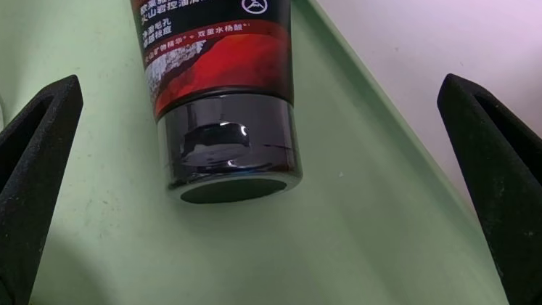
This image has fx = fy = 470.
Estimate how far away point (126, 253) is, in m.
0.184
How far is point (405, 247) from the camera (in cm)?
18.3
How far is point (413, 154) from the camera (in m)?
0.186
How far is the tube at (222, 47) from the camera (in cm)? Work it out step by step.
Real size ≈ 5.4 cm
Edge pixels: (144, 63), (291, 34)
Size in the image = √((291 − 144)² + (63 − 34)²) = 150 px
Distance from the camera = focal length × real size / size in the image = 470 × 5.4 / 150 = 16.9 cm
